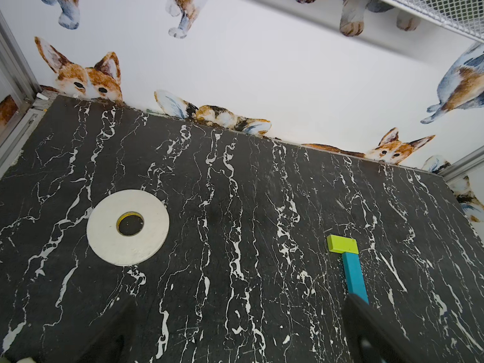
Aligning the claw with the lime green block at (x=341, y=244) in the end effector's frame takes 203 mm to the right and 206 mm down.
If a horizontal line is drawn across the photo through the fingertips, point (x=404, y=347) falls below it.
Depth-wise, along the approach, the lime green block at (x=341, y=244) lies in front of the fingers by 270 mm.
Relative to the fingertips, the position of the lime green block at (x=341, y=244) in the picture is higher.
